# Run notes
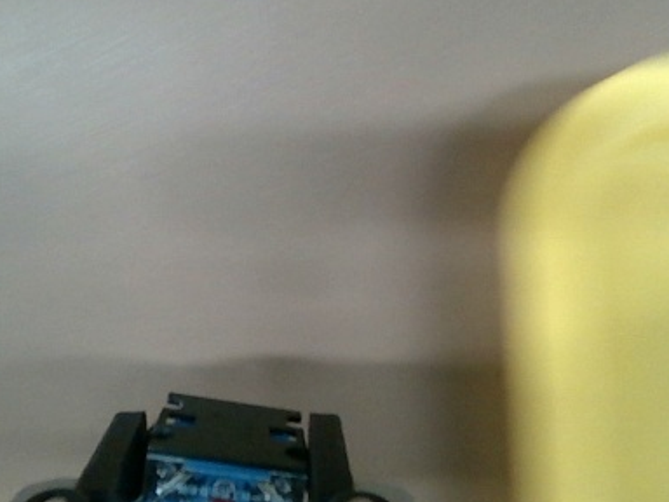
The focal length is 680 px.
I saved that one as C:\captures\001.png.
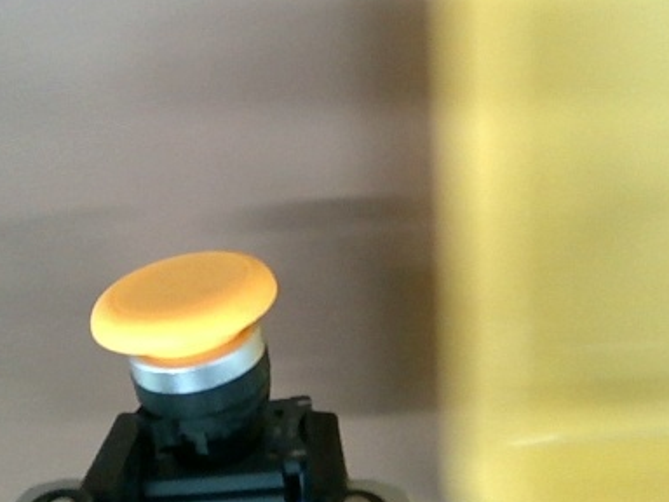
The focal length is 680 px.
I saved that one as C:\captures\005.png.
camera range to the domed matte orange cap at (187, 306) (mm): 129
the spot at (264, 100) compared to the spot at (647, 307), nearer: spot at (264, 100)
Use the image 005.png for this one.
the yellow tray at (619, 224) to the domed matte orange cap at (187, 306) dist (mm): 152
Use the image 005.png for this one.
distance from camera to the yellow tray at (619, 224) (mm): 222
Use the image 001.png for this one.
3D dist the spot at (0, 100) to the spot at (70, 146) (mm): 25
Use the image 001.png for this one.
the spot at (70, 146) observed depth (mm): 189
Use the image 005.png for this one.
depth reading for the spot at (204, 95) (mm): 198
